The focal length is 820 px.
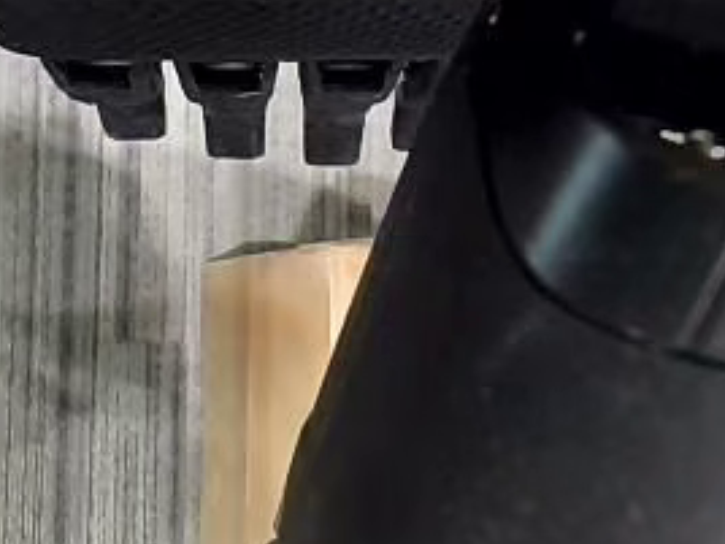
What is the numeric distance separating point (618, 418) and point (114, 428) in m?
0.568

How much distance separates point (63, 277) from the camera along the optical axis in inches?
22.60

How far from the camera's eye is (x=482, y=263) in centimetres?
6.9

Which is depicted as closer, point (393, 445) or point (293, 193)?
point (393, 445)

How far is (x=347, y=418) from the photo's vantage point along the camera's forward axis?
84 mm

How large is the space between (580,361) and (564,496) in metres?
0.013

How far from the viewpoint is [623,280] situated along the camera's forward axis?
65 millimetres

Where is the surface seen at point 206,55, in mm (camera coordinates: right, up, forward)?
(-21, 29, 106)

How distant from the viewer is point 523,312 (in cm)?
6.8

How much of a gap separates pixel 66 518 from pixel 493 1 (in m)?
0.585

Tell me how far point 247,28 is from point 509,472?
58 millimetres

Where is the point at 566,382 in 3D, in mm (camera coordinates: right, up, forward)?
(16, -9, 70)

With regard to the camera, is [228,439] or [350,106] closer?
[350,106]

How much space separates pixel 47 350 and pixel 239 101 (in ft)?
1.471

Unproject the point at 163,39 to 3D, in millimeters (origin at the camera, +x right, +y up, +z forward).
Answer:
(-25, 30, 100)

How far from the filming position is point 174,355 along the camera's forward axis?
61.4 centimetres

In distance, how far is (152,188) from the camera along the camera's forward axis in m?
0.608

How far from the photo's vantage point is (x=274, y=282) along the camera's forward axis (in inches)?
21.76

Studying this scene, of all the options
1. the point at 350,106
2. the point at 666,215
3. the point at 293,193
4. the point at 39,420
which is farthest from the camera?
the point at 293,193

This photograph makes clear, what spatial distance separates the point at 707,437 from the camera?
70 mm

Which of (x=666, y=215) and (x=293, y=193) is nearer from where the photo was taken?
(x=666, y=215)

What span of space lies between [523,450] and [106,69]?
0.390 ft

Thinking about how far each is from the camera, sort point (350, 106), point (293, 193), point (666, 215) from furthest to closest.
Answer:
1. point (293, 193)
2. point (350, 106)
3. point (666, 215)
